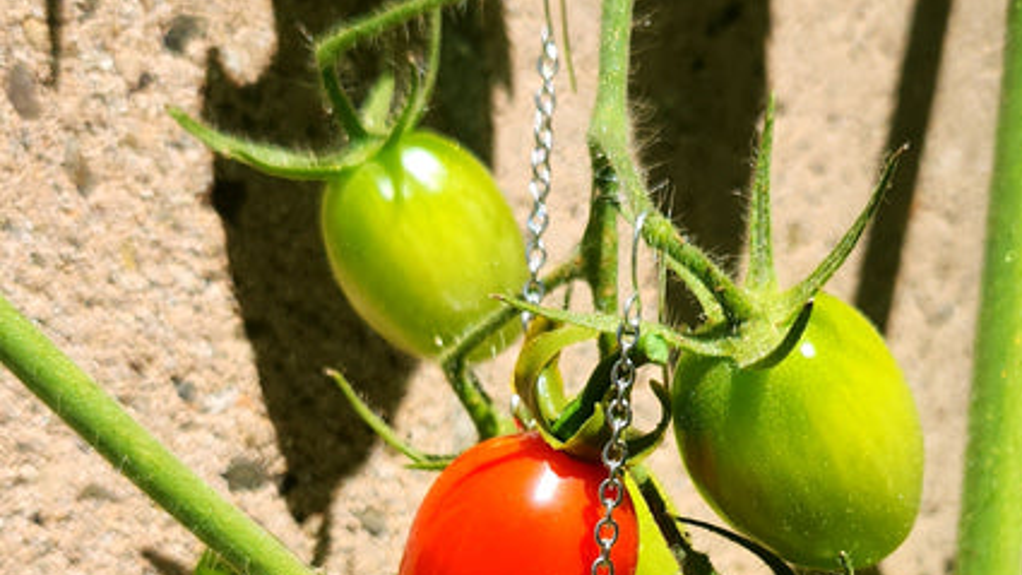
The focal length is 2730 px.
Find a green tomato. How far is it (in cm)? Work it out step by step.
Pixel: (806, 441)
Endpoints: (693, 352), (900, 542)
Apparent span = sqrt((900 - 693)**2 + (542 - 352)**2) = 281 px
Physical span ~ 3.6 cm
Depth = focal length * physical span / apparent span = 2730 * 3.6 / 281 = 35.0 cm
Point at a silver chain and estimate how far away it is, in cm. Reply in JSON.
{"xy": [609, 506], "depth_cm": 32.3}
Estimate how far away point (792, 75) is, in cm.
51.5
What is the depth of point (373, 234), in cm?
38.7
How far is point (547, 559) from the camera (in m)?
0.323
